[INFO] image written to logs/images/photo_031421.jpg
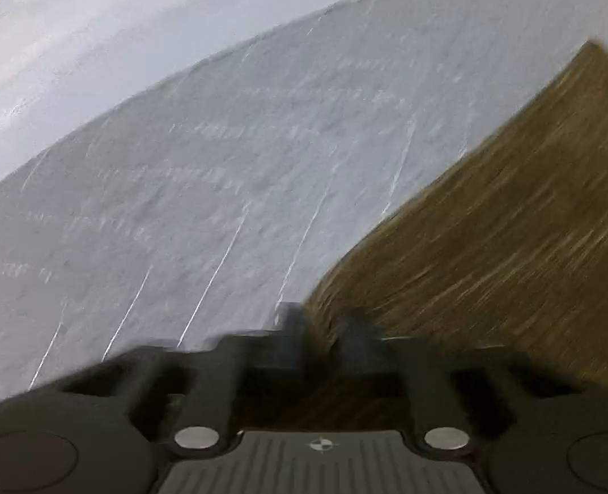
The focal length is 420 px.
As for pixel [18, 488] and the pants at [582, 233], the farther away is the pants at [582, 233].
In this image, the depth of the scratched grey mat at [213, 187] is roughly 20.3 cm.
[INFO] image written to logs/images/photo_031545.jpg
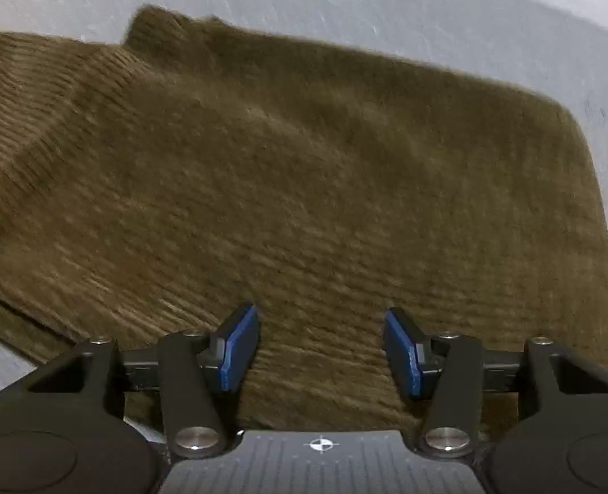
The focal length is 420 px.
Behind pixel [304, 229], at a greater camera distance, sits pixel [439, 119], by 3.2 cm.
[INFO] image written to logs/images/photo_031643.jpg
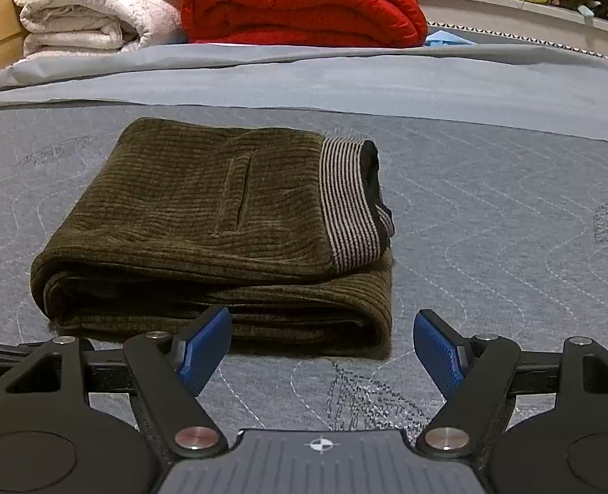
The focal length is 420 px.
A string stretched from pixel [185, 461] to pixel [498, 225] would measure 42.8 cm.
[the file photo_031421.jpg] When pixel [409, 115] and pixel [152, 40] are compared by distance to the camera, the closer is pixel [409, 115].
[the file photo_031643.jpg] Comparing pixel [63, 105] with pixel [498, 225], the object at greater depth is pixel [63, 105].
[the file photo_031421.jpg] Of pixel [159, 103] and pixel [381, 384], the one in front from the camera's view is pixel [381, 384].
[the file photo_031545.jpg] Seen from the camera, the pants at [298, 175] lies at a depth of 21.2 cm.
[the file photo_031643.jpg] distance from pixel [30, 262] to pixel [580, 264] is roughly 57.8 cm
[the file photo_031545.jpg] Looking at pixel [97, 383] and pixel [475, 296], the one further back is pixel [475, 296].
